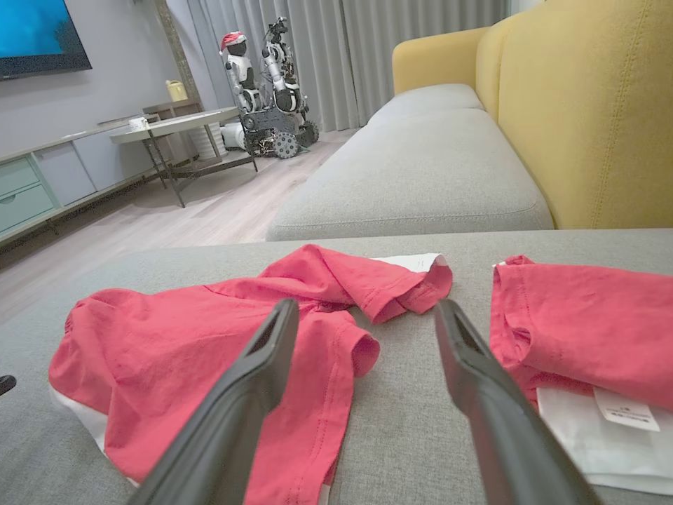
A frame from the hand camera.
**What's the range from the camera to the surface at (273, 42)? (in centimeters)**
Looks like 271.3 centimeters.

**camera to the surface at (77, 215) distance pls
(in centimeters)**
Looks like 248.3 centimeters.

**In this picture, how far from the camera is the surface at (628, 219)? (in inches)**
I'd estimate 18.6 inches.

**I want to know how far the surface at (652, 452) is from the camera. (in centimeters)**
15.5 centimeters from the camera.

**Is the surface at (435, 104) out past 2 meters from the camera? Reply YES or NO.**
NO.

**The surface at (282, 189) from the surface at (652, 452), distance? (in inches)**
Roughly 82.9 inches.

